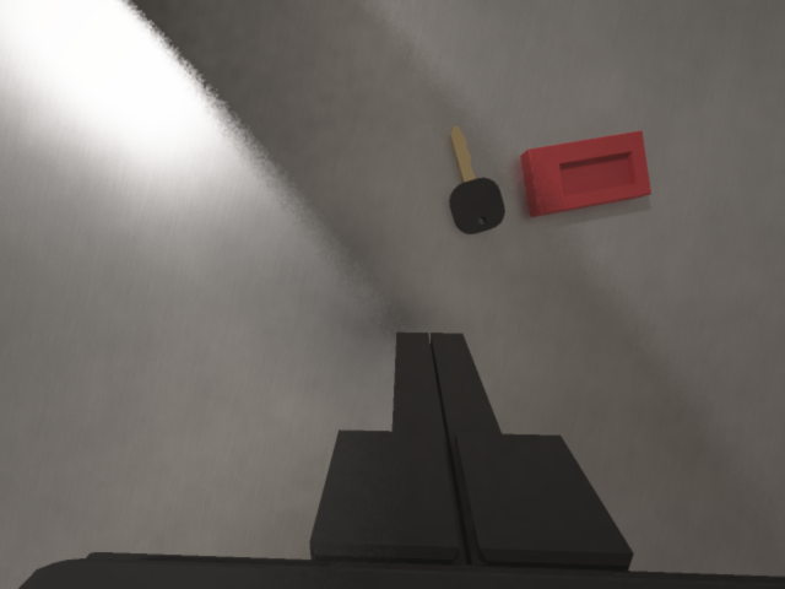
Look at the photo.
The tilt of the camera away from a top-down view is 5 degrees.
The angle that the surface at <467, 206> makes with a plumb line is 90 degrees.
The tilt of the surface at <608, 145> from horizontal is 0 degrees.
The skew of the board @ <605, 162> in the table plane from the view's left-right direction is 11 degrees.
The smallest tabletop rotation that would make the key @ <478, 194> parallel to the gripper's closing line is 72 degrees.
